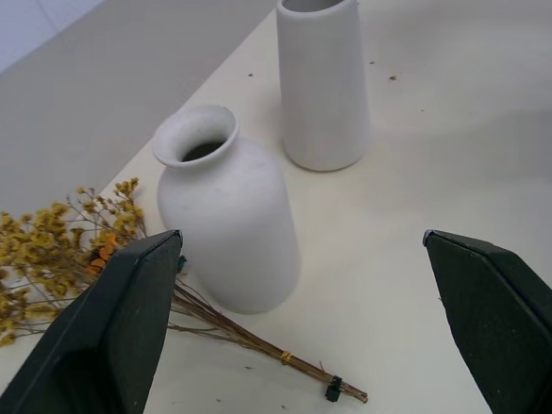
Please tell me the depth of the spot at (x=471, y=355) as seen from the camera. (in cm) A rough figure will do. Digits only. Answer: 8
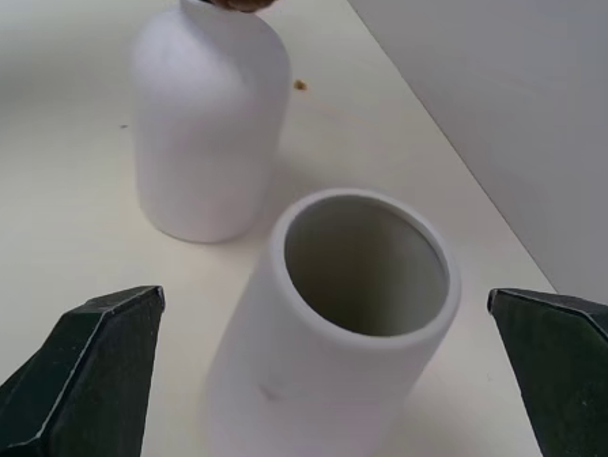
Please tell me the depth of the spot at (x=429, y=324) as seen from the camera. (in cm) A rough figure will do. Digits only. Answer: 16
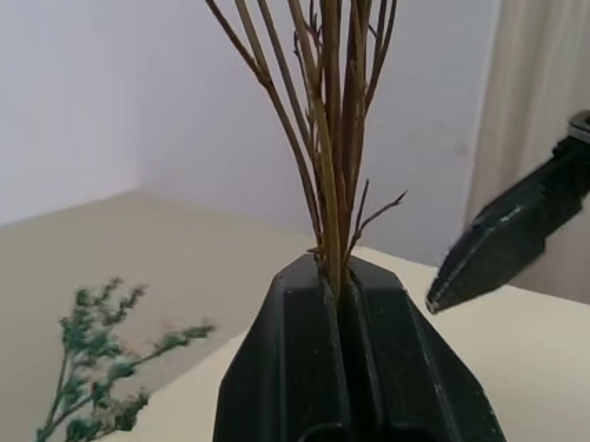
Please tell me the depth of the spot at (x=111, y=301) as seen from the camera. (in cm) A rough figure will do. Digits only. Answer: 50
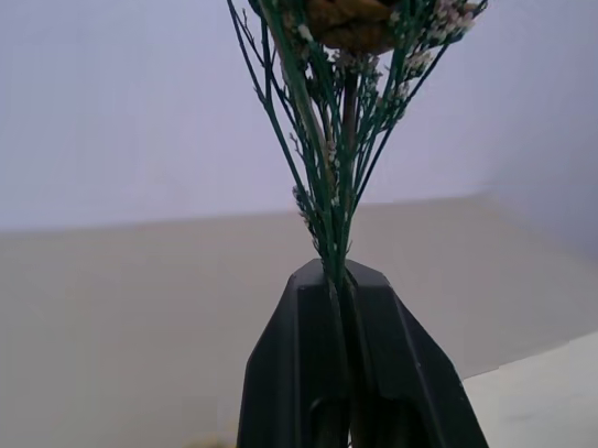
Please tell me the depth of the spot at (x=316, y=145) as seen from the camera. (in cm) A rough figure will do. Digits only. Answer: 9
